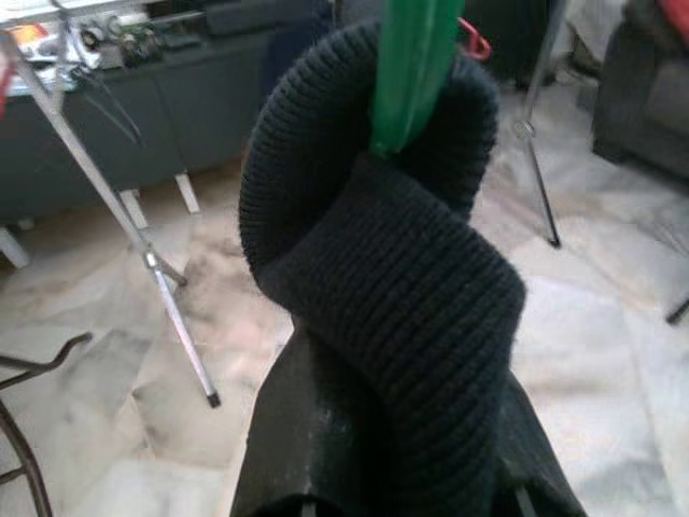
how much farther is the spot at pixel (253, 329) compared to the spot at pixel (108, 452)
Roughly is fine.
195 mm.
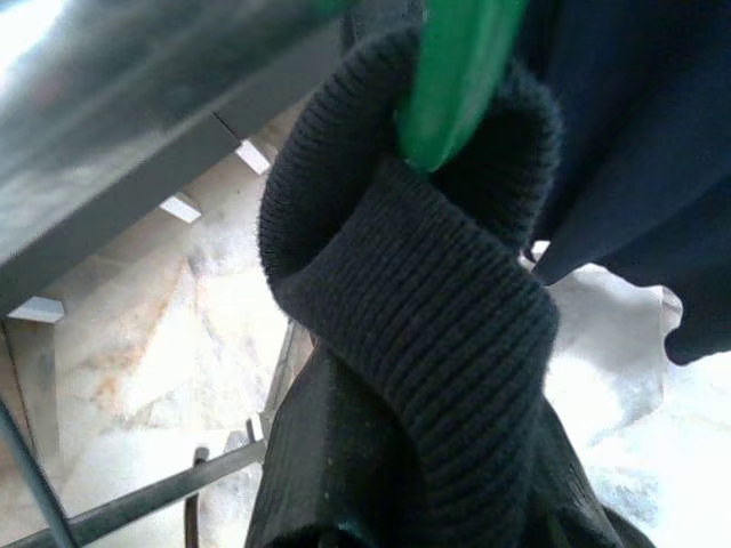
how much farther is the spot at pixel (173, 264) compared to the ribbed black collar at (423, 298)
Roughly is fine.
856 mm.
